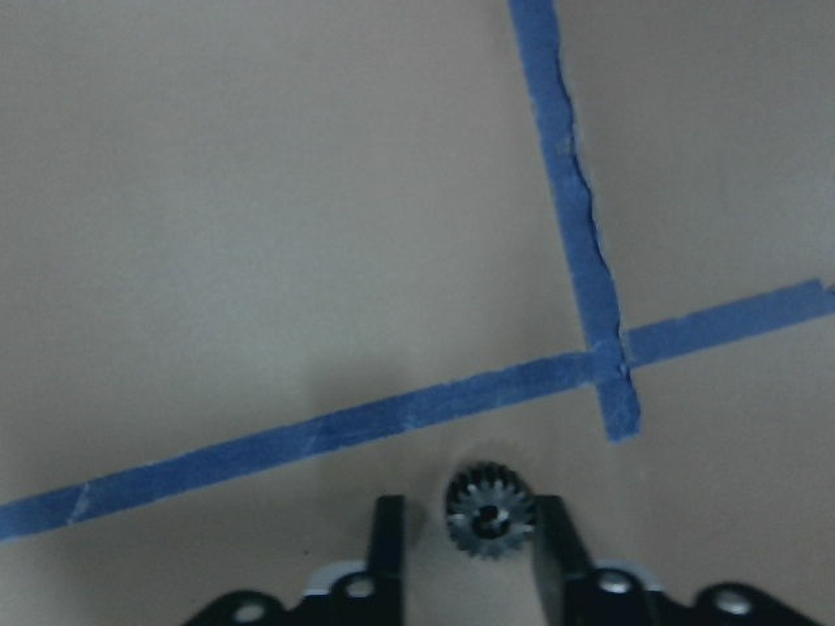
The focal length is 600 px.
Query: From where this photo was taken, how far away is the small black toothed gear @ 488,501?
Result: approx. 15.3 cm
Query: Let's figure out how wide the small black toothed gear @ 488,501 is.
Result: approx. 2.2 cm
